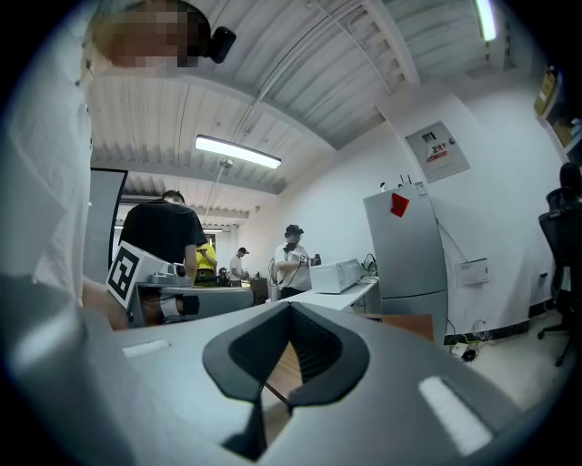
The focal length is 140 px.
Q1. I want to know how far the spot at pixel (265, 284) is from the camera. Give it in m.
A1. 3.48

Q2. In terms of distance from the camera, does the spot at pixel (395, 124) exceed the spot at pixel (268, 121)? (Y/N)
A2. N

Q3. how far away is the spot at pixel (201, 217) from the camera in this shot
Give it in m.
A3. 4.05

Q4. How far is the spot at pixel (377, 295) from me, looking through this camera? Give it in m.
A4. 1.42

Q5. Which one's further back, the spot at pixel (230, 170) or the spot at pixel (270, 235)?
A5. spot at pixel (270, 235)

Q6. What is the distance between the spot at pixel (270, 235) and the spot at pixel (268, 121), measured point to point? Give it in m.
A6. 2.46

